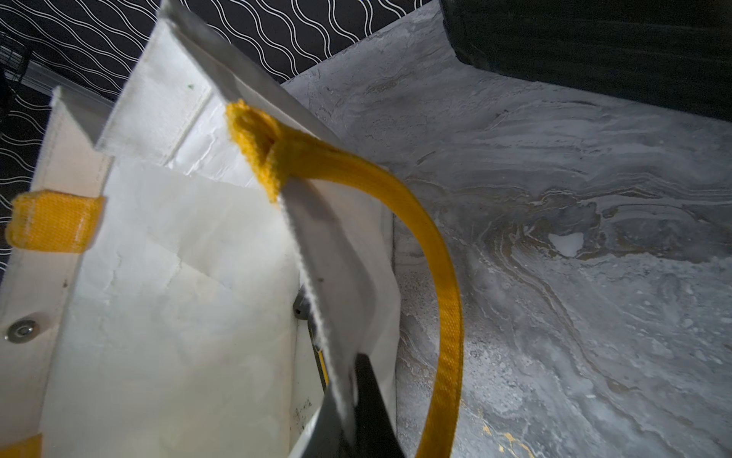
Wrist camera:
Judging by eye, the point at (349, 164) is 9.6 centimeters from the camera.
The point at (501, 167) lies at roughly 23.9 centimeters from the camera.
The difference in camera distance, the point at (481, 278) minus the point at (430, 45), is -9.8 centimeters.
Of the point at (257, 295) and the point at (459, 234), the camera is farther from the point at (257, 295).
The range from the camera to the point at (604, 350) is 17.3 centimeters.
